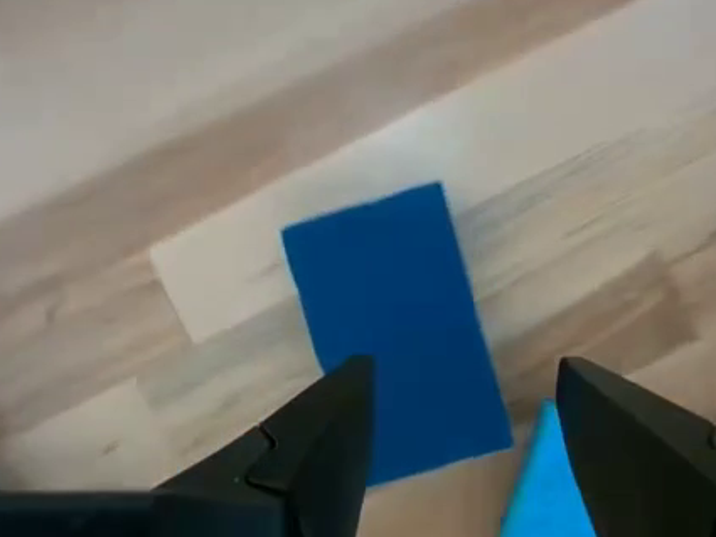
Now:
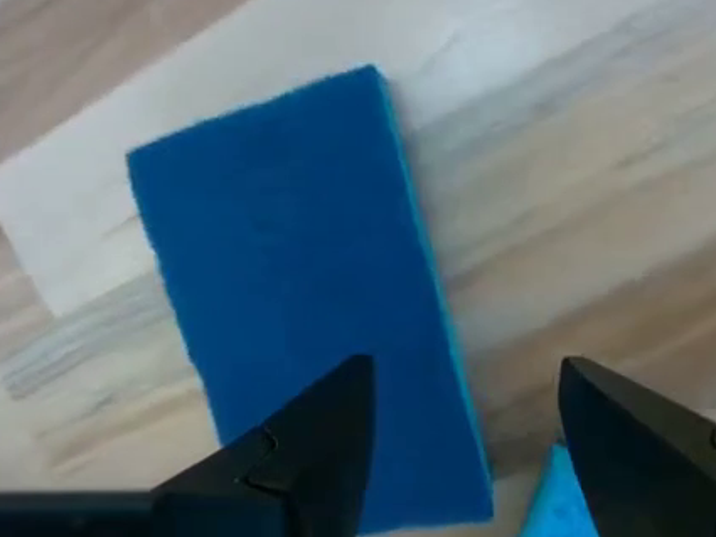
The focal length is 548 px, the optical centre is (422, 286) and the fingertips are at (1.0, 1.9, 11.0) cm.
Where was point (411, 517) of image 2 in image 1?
[445, 457]
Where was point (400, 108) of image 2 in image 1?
[446, 205]
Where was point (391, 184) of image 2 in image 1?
[448, 248]
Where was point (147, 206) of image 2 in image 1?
[296, 264]
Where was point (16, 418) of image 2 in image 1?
[151, 424]
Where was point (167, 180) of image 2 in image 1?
[311, 247]
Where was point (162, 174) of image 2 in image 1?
[308, 243]
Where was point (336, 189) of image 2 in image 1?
[416, 251]
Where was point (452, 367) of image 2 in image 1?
[485, 352]
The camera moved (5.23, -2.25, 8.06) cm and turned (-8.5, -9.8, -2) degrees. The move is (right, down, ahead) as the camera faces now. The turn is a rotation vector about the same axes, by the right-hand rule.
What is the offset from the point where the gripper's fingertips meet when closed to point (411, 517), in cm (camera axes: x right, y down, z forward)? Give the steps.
Match in image 1: (445, 457)
Lens distortion: small
Without the rotation = (445, 457) rotated by (8.5, 9.8, 2) degrees = (534, 376)
Parallax in y = 376 − 517 = -141 px
Pixels from centre = 376 − 286 = 90 px
Depth = (focal length × move down − pixels from centre × move ahead) / parallax = (548 × (-2.25) − 90 × 8.06) / (-141) = (-1233 − 725.4) / (-141) = -1958.4 / (-141) = 13.9 cm
Right of the camera = (x − centre x) × depth / focal length = (411 − 422) × 13.9 / 548 = -0.3 cm
Down from the camera = (y − centre y) × depth / focal length = (517 − 286) × 13.9 / 548 = 5.9 cm
From the fingertips = (right, down, depth) − fingertips = (-0.3, 5.9, 13.9) − (1.0, 1.9, 11.0) = (-1.3, 4.0, 2.9) cm
Between the fingers? no
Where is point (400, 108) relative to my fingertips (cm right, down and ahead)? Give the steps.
Match in image 1: (446, 205)
Lens distortion: small
Without the rotation = (446, 205) rotated by (8.5, 9.8, 2) degrees = (549, 119)
Parallax in x = 549 − 400 = 149 px
Pixels from centre = 549 − 422 = 127 px
Depth = (focal length × move right − pixels from centre × move ahead) / parallax = (548 × 5.23 − 127 × 8.06) / 149 = (2866.04 − 1023.62) / 149 = 1842.42 / 149 = 12.4 cm
Right of the camera = (x − centre x) × depth / focal length = (400 − 422) × 12.4 / 548 = -0.5 cm
Down from the camera = (y − centre y) × depth / focal length = (108 − 286) × 12.4 / 548 = -4.0 cm
From the fingertips = (right, down, depth) − fingertips = (-0.5, -4.0, 12.4) − (1.0, 1.9, 11.0) = (-1.5, -5.9, 1.4) cm
Between the fingers? no
